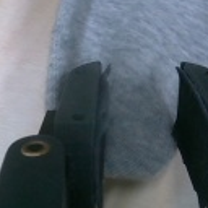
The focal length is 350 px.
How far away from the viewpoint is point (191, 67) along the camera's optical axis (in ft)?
0.300

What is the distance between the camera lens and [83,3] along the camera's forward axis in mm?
108

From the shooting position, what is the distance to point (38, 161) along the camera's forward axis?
0.212ft

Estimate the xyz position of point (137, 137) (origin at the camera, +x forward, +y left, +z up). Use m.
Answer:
(0.095, -0.009, -0.009)

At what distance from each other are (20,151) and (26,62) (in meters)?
0.054

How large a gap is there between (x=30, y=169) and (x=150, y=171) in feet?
0.149

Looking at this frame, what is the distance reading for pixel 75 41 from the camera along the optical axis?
0.102 m

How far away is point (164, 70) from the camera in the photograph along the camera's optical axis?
10.3 cm

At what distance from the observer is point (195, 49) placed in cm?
11.4

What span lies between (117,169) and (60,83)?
30 mm

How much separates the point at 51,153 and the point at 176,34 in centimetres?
6.5

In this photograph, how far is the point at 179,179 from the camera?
0.104 metres

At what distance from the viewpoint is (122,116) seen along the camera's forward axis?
0.314ft

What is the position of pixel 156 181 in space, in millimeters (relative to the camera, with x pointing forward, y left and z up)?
(105, -15, -22)

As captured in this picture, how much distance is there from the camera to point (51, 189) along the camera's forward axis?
0.059 m

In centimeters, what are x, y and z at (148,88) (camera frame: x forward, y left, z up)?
(10.0, -1.3, 0.5)

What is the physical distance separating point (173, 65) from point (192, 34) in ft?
0.059
